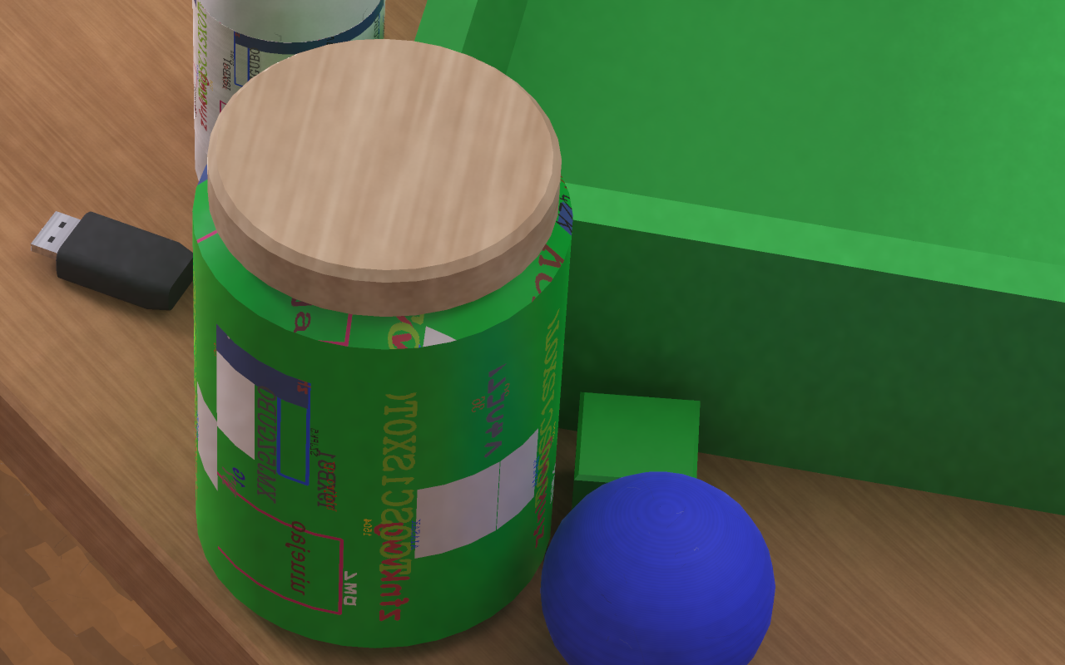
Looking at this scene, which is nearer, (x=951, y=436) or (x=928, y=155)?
(x=951, y=436)

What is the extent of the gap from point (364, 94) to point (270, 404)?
7.6cm

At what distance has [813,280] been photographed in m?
1.124

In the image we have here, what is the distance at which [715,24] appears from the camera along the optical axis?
1.287 meters

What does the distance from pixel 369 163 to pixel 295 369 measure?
51mm

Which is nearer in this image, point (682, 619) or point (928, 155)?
point (682, 619)

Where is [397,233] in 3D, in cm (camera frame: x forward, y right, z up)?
(103.9, -3.1, 2.2)

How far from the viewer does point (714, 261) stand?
44.32 inches

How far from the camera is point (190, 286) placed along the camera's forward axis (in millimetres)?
1209

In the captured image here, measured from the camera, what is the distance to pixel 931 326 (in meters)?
1.127

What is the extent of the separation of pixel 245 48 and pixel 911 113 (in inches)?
7.78

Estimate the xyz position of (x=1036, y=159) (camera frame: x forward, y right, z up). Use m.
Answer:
(1.254, 0.139, 0.048)

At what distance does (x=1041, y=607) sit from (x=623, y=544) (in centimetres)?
12.5

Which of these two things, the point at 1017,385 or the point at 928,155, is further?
the point at 928,155

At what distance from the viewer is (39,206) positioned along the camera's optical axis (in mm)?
1228

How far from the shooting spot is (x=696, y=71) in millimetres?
1273

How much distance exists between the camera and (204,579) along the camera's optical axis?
113.7cm
